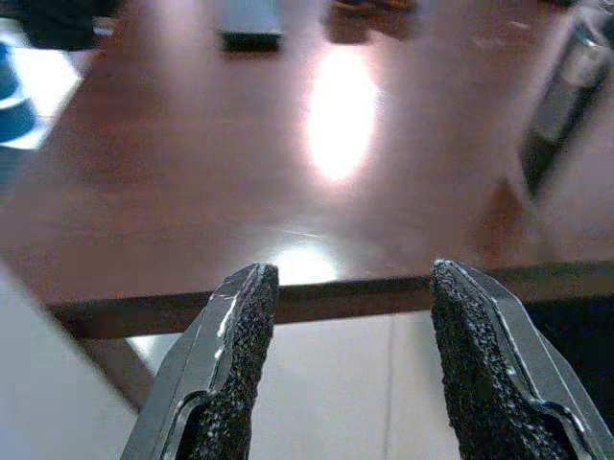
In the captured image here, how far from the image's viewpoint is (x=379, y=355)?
0.90 meters

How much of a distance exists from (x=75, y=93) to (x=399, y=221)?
0.29 metres

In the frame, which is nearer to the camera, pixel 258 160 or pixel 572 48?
pixel 572 48

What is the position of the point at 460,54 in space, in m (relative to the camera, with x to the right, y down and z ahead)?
(0.167, -0.191, 0.409)

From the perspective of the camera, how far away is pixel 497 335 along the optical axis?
7.3 cm

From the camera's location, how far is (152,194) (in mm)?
247

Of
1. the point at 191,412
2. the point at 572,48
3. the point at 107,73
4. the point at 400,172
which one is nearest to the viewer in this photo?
the point at 191,412

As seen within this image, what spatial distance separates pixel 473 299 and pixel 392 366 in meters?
0.87

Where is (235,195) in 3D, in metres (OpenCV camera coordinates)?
(-0.044, -0.024, 0.249)

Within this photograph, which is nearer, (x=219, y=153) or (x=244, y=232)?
(x=244, y=232)

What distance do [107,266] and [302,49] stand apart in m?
0.30

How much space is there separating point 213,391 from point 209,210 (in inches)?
7.22

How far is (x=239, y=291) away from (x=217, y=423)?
0.098 feet

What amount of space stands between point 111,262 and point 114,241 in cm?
1.5

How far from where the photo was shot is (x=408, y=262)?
216 millimetres

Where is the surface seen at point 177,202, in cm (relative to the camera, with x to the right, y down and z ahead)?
(-7.9, -1.9, 24.3)

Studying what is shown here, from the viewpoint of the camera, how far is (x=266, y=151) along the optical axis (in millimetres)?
281

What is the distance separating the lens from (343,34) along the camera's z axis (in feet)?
1.43

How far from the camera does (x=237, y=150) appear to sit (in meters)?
0.28

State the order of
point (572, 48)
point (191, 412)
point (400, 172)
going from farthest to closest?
point (400, 172), point (572, 48), point (191, 412)

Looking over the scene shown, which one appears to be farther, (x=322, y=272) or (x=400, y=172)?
(x=400, y=172)

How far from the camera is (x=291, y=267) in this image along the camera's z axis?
212 mm

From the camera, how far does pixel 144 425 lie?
0.201ft
